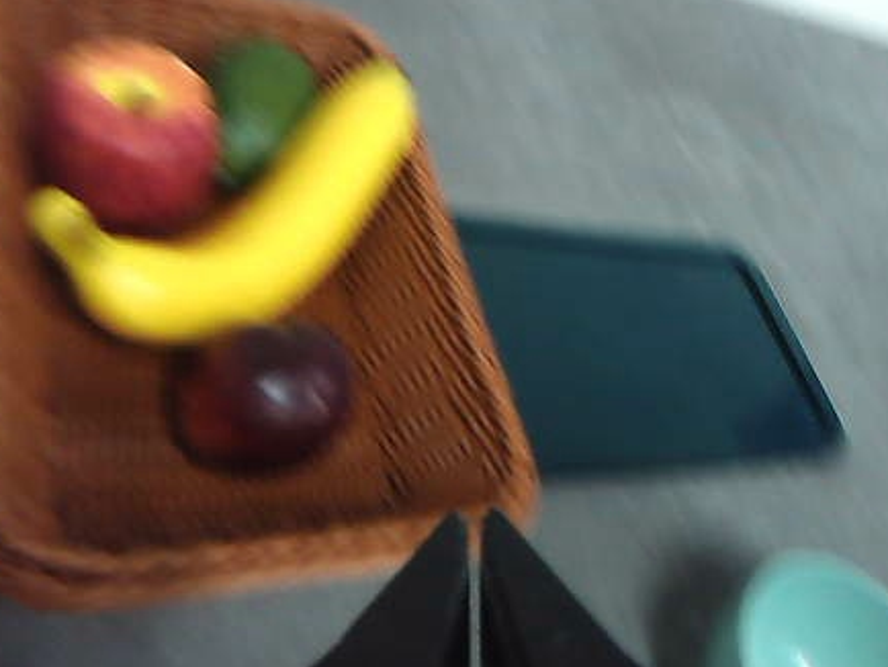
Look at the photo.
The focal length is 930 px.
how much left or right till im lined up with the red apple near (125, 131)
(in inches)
left: 5.1
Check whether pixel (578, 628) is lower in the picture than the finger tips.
Yes.
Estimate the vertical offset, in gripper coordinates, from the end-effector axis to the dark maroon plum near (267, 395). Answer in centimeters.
down: 6.4
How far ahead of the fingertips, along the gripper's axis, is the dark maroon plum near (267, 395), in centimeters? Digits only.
17.9
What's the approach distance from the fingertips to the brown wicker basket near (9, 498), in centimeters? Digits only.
12.6
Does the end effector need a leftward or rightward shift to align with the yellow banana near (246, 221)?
left
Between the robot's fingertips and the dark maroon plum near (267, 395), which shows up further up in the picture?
The dark maroon plum near (267, 395).
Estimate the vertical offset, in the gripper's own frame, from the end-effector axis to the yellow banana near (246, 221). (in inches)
down: 1.0
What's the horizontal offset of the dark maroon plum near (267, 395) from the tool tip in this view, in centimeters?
left: 7.1
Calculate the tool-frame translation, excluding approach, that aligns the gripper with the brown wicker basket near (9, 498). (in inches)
left: 5.3, down: 2.8
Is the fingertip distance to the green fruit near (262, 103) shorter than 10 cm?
No.
